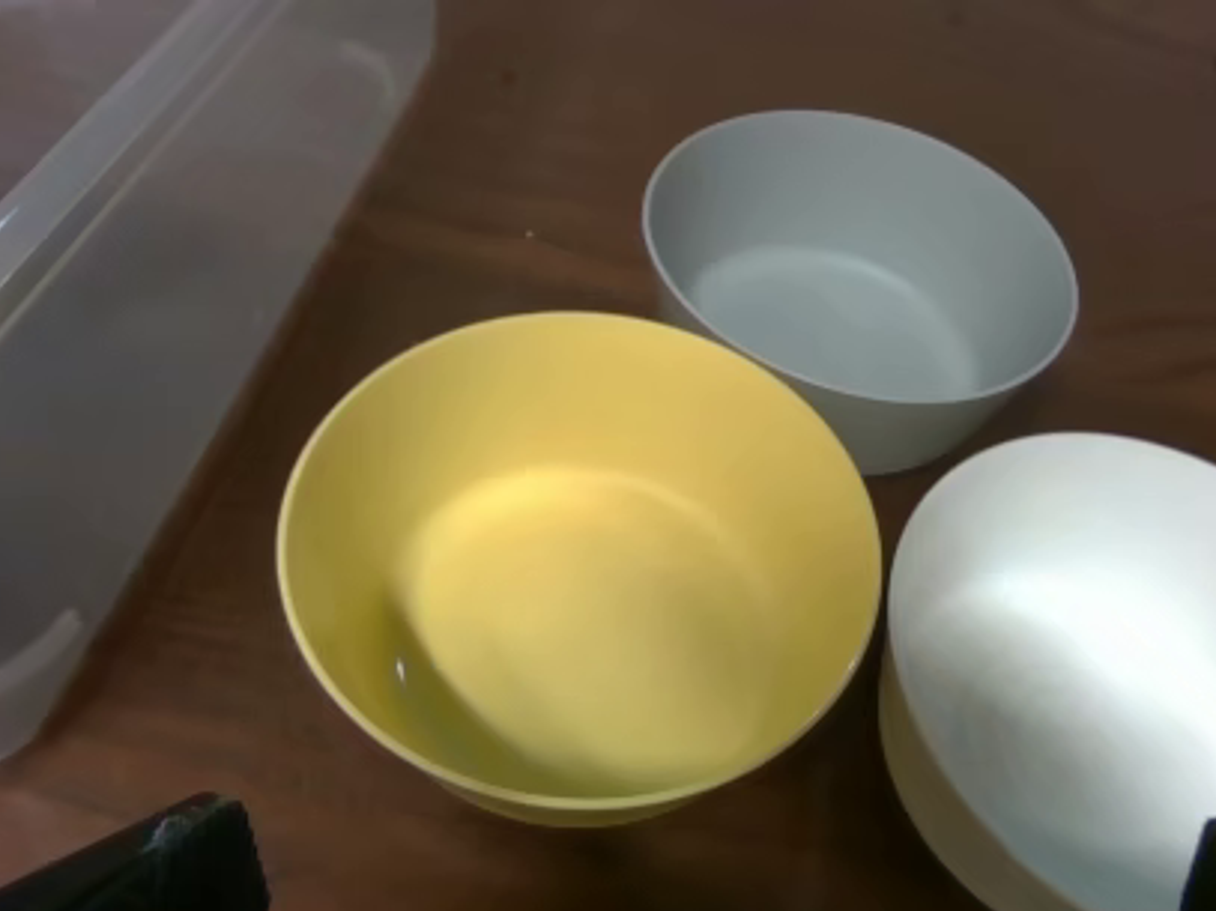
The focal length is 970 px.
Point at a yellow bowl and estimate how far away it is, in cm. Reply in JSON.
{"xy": [581, 566], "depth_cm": 23.9}
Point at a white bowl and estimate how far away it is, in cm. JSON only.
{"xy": [1166, 676], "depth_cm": 24.5}
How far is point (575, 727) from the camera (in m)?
0.216
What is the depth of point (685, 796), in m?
0.170
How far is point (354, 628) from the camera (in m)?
0.204
